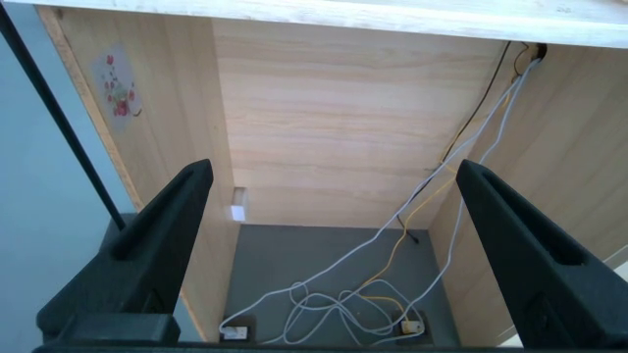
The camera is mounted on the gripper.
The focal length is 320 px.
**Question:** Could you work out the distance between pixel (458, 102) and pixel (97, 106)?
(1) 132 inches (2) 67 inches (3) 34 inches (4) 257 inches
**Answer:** (3)

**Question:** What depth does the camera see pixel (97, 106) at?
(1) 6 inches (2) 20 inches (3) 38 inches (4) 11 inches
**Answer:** (4)

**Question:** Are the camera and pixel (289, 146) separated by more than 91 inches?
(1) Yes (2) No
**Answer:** (2)

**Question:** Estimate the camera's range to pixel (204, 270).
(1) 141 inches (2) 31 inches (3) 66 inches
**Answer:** (2)

